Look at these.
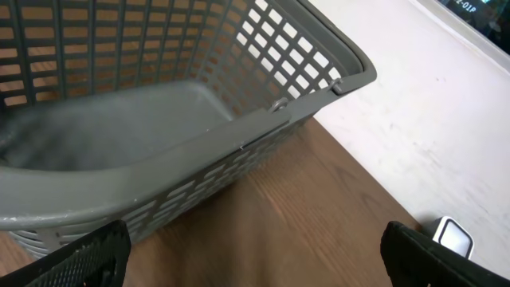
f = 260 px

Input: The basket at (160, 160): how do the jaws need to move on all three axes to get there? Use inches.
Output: Your fingertips get to the basket at (160, 160) if you move the hand 1.7 inches to the left, 0.5 inches up and 1.3 inches forward.
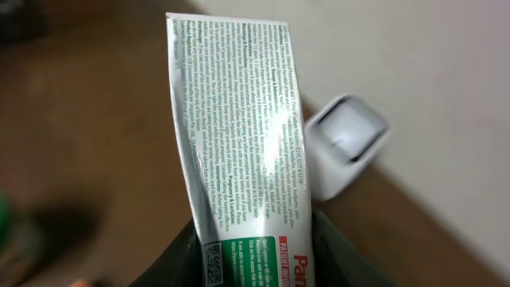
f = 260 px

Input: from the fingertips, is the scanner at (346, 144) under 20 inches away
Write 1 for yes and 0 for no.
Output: 1
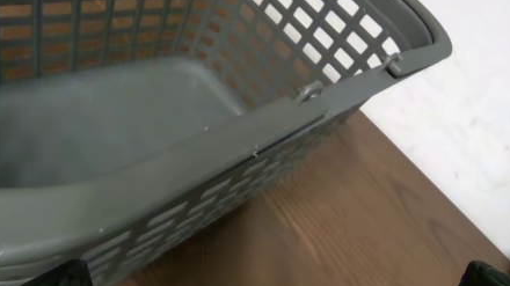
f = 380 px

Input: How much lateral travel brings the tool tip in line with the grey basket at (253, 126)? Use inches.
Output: The side-to-side move that centers the gripper on the grey basket at (253, 126) is 0.3 inches to the left.
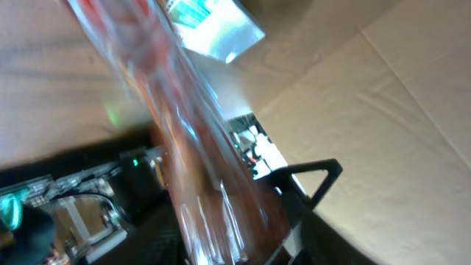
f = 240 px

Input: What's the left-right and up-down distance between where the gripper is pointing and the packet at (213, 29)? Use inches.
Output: In the wrist camera view, aligning the jaws with the packet at (213, 29) takes a move of 0.7 inches to the left and 2.5 inches up.
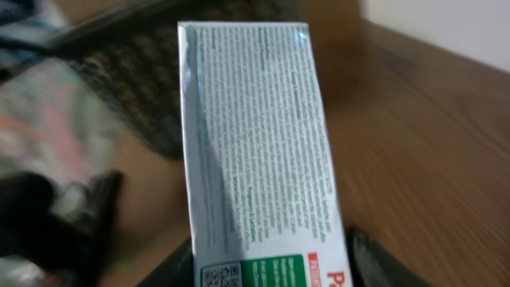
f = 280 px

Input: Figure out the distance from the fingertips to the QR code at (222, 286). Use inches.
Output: From the fingertips, the distance to the QR code at (222, 286) comes to 0.9 inches.
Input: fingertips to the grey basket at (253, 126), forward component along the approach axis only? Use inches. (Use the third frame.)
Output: In the gripper's forward direction, the gap from the tips to the grey basket at (253, 126) measures 2.6 inches.
